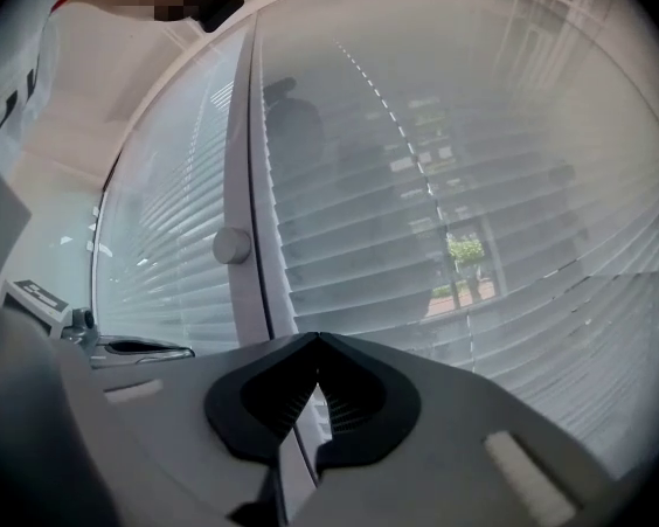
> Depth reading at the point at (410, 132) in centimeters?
11.6
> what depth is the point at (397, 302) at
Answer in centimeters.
11.6
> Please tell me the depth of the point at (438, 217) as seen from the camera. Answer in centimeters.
11.0
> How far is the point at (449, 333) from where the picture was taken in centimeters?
10.4
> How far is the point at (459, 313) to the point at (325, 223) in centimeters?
11.7
